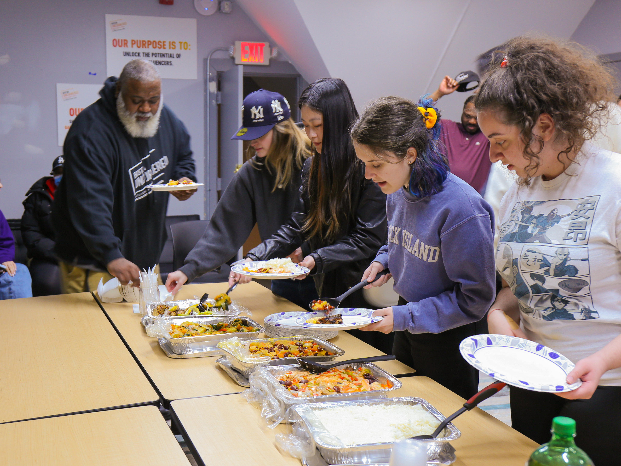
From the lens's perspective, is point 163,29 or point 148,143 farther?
point 163,29

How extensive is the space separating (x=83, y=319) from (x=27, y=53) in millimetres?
3911

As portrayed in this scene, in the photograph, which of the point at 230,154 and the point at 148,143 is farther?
the point at 230,154

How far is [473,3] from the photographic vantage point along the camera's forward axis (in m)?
4.30

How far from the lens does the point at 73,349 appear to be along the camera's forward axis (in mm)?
1822

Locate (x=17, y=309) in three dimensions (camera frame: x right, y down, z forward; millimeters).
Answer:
(-1251, 327, 2300)

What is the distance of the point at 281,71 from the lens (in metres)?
5.89

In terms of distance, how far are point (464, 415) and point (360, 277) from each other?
3.08 ft

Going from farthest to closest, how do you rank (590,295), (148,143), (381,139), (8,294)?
1. (8,294)
2. (148,143)
3. (381,139)
4. (590,295)

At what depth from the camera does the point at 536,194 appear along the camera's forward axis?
1.37 metres

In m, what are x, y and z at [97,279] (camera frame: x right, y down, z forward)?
(-1.10, 0.24, 2.80)

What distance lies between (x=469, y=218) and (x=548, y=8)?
3979 mm

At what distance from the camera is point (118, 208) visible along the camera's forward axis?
281cm

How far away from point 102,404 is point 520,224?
1153 millimetres

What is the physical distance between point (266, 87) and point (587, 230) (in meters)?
5.84

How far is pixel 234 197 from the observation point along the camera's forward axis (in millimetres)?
2577

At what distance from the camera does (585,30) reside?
5.06m

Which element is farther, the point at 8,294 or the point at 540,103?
the point at 8,294

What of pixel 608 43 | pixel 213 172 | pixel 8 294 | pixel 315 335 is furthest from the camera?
pixel 213 172

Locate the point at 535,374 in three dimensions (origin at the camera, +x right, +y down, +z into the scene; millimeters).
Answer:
(476, 298, 1180)

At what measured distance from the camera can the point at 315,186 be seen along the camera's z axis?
2342mm

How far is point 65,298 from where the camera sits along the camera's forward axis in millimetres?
2501

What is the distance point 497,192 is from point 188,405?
164 centimetres
